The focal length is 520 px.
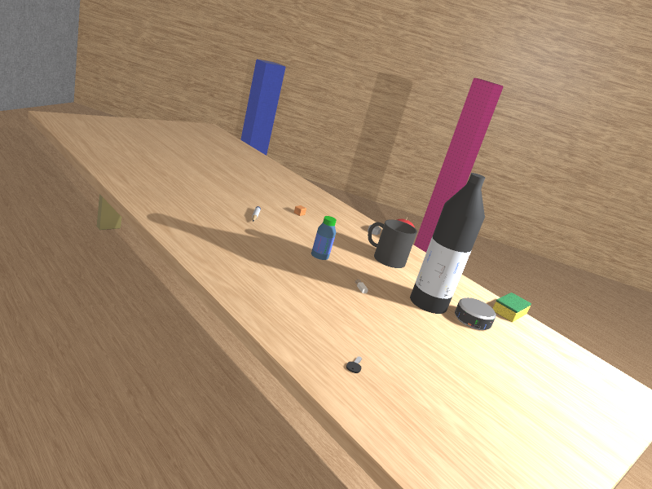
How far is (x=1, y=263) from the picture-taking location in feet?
6.750

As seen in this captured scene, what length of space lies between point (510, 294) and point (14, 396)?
1.401m

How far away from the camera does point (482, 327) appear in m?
1.125

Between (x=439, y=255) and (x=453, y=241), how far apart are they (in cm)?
4.4

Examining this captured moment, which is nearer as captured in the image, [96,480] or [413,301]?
[413,301]

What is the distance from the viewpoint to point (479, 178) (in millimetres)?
1053

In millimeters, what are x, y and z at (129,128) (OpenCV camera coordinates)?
(-688, -408, 1823)

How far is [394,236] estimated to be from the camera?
128.6 cm

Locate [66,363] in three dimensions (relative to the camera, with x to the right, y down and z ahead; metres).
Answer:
(-0.829, 0.381, 1.659)

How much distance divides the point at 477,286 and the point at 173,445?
3.141 ft

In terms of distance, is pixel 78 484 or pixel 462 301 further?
pixel 78 484

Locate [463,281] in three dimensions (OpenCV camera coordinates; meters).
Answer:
(0.357, 0.097, 1.351)

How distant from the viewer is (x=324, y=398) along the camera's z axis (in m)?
0.801

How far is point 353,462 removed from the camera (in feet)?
5.228

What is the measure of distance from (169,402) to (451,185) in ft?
5.567

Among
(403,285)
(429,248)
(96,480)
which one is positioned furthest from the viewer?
(96,480)

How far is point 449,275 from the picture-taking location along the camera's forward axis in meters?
1.111

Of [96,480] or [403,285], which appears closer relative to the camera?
[403,285]

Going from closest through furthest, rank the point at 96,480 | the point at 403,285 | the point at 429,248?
the point at 429,248
the point at 403,285
the point at 96,480

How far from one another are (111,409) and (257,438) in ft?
1.453

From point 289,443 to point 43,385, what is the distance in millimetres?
759

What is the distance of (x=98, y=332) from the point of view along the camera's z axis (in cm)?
183.6

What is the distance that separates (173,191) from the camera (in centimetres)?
140.2
